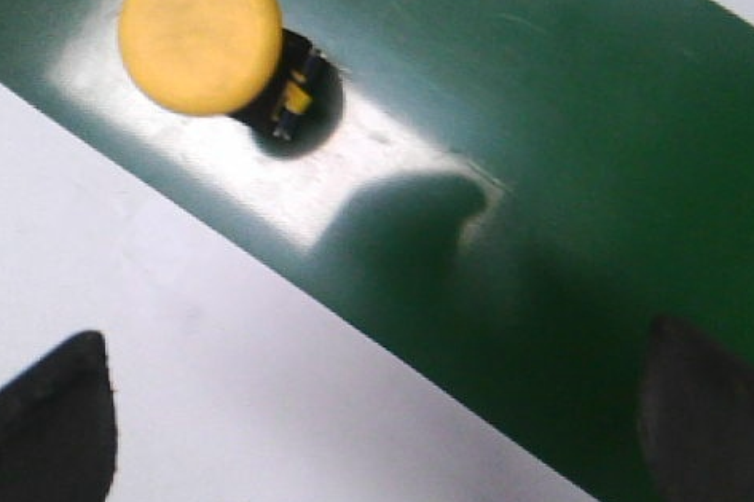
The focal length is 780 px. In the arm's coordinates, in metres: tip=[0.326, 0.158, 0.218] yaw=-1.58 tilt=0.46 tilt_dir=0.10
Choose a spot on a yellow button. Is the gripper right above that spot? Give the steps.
Yellow button: pixel (198, 18)
Where the gripper would land: (412, 312)
Offset right in the image ≈ -0.038 m
Offset up in the image ≈ 0.066 m
Image right, in the arm's axes = (cos(yaw), sin(yaw)) = (cos(-1.58), sin(-1.58)) = (-0.009, -1.000)
Image up, in the arm's axes = (-sin(yaw), cos(yaw)) = (1.000, -0.009)
Move = offset right × image right + offset up × image up = -0.038 × (-0.009, -1.000) + 0.066 × (1.000, -0.009) = (0.066, 0.037) m
New position = tip + move = (0.326, 0.158) + (0.066, 0.037) = (0.392, 0.195) m
Distance to move = √(0.066² + 0.037²) = 0.076 m
Lined up (within 0.02 m)? 0.076 ≥ 0.02, so no
